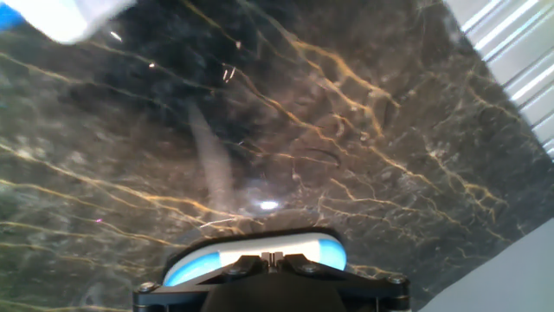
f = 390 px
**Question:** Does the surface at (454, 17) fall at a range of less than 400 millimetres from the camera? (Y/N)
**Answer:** Y

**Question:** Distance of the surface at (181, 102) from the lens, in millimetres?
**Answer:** Maybe 227 millimetres.

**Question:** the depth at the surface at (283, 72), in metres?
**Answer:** Maybe 0.233 metres.

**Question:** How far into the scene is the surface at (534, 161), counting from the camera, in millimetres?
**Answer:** About 393 millimetres.

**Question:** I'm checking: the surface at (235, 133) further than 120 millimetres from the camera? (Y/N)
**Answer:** Y

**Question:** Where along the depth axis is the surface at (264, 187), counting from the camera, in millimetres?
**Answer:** The depth is 300 millimetres.

